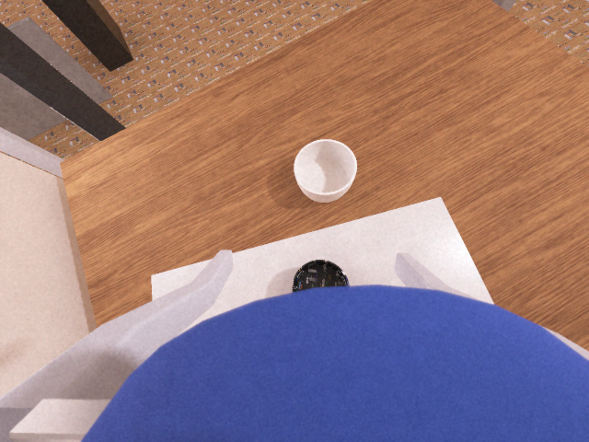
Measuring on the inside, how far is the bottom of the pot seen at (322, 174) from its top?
Approximately 6 centimetres.
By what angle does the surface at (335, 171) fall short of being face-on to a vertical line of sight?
Approximately 0 deg.
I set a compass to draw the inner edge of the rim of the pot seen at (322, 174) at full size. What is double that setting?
Approximately 12 centimetres.
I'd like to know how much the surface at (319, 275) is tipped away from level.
Approximately 0 deg.
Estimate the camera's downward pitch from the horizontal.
Approximately 72 deg.
